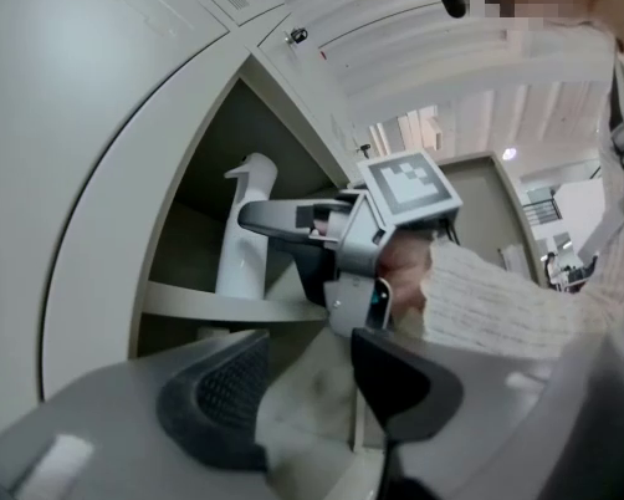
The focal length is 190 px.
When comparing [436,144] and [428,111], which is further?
[436,144]

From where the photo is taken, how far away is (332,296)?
0.485 feet

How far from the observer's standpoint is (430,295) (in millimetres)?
115

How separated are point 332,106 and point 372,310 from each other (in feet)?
1.28

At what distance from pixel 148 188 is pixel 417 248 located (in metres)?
0.17

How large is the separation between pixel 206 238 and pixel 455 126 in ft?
13.58

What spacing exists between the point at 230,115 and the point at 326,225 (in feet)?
0.70

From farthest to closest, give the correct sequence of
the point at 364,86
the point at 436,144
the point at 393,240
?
the point at 436,144
the point at 364,86
the point at 393,240

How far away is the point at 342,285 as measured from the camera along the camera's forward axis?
0.14 m

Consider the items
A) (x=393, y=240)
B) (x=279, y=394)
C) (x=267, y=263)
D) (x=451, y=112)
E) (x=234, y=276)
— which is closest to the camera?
(x=393, y=240)

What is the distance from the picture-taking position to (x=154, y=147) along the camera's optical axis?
6.0 cm

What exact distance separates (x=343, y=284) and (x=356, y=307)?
0.02 meters

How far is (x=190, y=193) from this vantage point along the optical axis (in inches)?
14.87

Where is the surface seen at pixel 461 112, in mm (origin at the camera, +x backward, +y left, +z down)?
(-2193, -2551, -2272)

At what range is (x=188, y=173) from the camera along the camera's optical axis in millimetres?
315

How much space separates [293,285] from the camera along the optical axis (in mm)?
347

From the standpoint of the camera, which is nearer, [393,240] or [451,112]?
[393,240]

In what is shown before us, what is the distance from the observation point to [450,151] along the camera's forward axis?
301.5cm

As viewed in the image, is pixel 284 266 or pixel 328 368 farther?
pixel 284 266

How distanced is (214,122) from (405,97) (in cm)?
163.8

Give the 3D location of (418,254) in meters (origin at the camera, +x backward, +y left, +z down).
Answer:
(-0.134, -0.082, 0.004)

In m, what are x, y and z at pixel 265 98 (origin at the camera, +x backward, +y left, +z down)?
(-0.168, 0.051, -0.167)

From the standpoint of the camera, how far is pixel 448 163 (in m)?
0.24
